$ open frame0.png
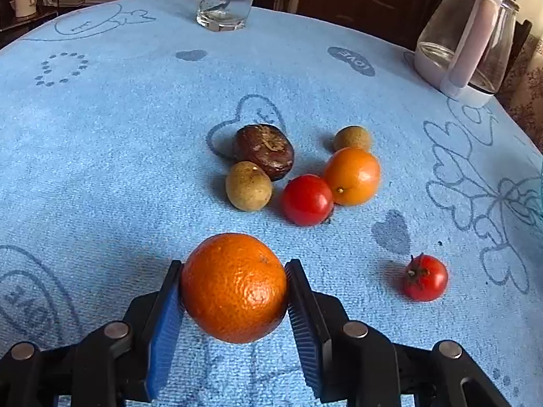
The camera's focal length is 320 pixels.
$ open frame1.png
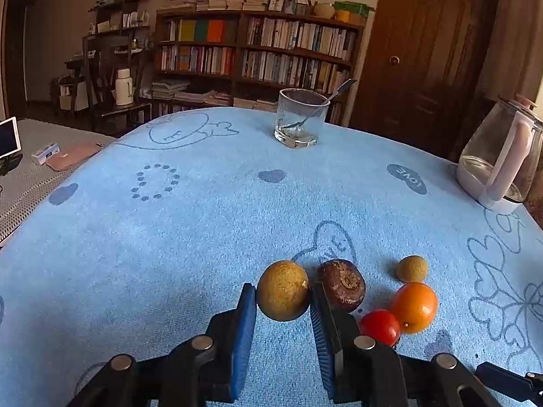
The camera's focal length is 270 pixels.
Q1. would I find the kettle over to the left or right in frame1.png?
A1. right

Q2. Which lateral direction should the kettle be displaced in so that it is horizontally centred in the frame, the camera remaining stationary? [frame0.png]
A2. right

